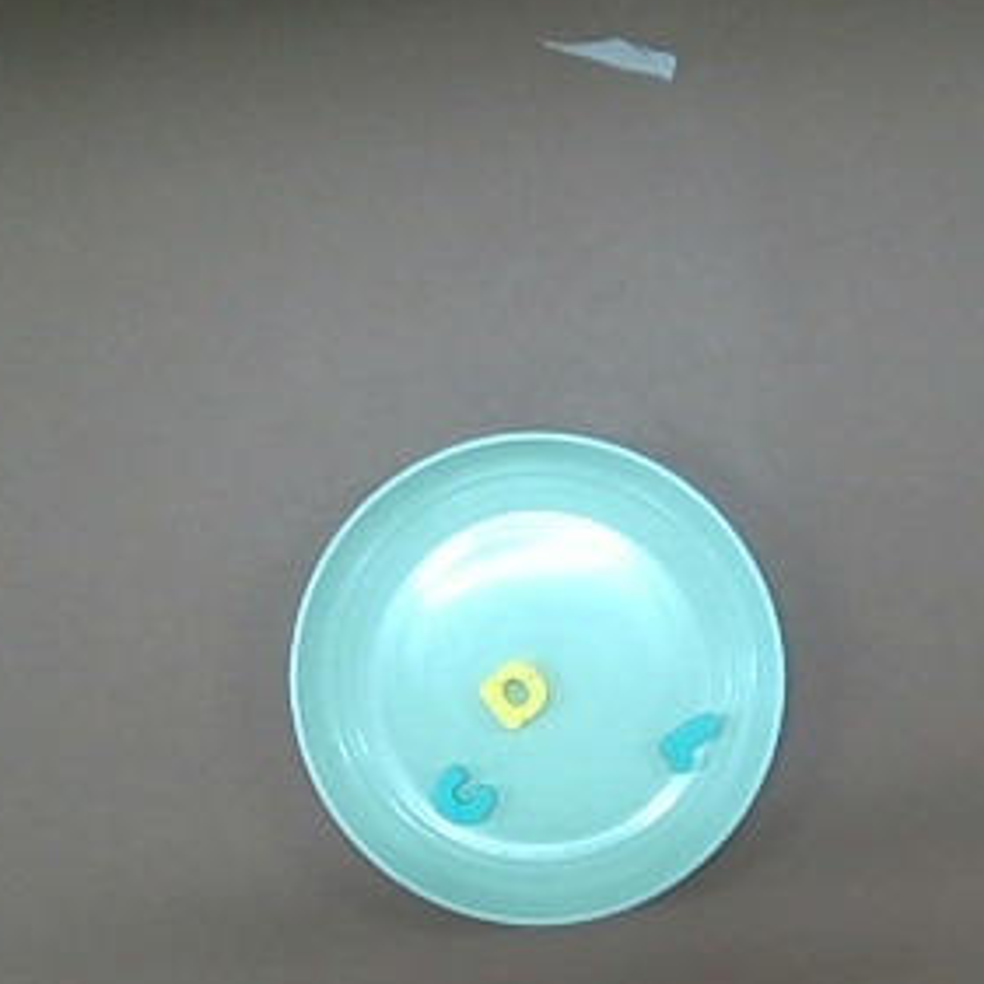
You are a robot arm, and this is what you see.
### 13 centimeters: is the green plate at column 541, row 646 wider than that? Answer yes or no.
Yes

